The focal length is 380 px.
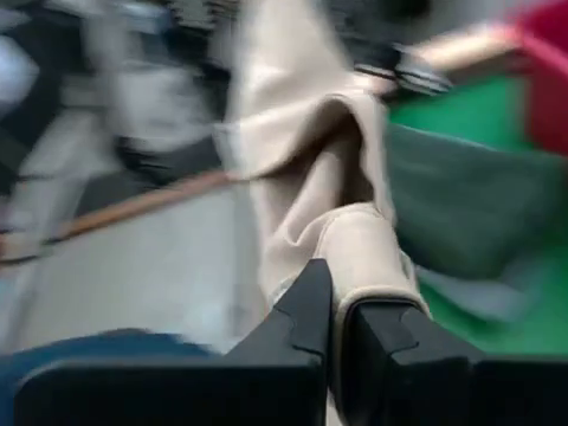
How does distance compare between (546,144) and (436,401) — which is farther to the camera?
(546,144)

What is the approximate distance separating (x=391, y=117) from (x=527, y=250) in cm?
46.1

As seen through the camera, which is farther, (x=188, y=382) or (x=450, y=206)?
(x=450, y=206)

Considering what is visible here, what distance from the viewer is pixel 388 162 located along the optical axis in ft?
1.958

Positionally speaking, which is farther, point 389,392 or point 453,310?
point 453,310

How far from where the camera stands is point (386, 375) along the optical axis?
64 millimetres

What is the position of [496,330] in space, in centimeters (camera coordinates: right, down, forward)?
(28.2, 15.6, 49.4)

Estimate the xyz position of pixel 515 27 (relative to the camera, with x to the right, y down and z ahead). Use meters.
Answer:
(0.347, -0.278, 0.557)

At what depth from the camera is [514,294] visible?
0.466 metres

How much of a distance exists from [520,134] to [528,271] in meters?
0.321

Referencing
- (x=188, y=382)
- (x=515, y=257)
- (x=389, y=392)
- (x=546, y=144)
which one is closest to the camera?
(x=188, y=382)

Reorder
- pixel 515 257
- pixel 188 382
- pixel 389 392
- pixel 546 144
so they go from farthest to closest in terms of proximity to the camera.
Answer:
pixel 546 144 → pixel 515 257 → pixel 389 392 → pixel 188 382

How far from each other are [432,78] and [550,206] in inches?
16.90

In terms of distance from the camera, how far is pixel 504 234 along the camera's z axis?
0.451 meters

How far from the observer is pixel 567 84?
0.484 meters

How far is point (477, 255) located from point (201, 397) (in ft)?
1.595

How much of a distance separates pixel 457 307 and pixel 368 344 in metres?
0.526

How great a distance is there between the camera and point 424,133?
1.935 ft

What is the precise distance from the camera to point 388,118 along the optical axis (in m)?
0.826

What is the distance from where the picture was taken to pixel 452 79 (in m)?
0.821

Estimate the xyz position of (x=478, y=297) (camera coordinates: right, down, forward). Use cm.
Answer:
(25.3, 11.0, 48.6)

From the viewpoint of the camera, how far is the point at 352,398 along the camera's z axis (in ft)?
0.278

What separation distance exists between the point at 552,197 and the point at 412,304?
496mm
